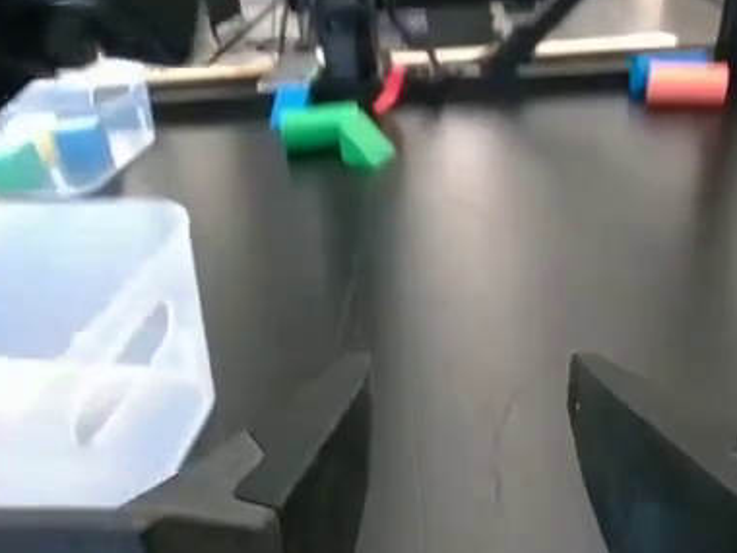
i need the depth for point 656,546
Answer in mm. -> Approx. 74 millimeters
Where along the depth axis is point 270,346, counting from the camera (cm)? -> Approx. 29.8 centimeters
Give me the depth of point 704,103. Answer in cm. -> Approx. 49.4 centimeters
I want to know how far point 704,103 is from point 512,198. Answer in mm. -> Approx. 231 millimeters
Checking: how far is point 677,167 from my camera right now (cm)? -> Approx. 40.6 centimeters
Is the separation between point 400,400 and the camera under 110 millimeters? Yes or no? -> No
